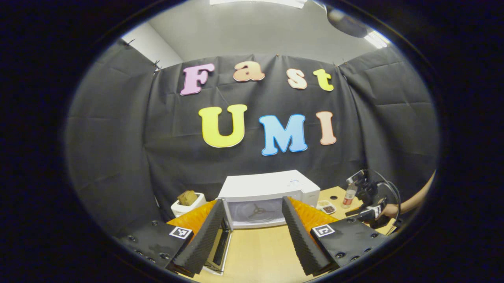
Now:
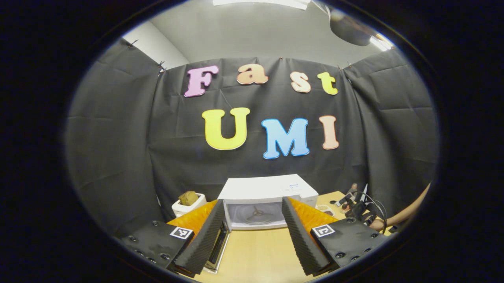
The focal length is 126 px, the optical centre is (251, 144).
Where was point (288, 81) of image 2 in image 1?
[284, 78]
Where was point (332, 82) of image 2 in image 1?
[328, 79]
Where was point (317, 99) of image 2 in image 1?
[314, 95]
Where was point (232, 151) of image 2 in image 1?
[230, 149]
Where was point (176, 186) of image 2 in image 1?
[174, 186]
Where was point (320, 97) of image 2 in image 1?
[316, 93]
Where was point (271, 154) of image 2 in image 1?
[269, 150]
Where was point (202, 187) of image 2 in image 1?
[201, 186]
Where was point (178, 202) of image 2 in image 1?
[178, 202]
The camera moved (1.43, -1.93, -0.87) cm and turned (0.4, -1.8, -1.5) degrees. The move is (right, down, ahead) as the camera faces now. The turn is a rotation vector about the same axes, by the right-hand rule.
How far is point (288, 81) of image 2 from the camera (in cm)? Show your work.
In image 1: (284, 78)
Lens distortion: too large to triangulate
Depth by eye: about 89.7 cm
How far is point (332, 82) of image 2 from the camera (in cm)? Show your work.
In image 1: (328, 79)
Lens distortion: too large to triangulate
Depth by eye: about 91.6 cm
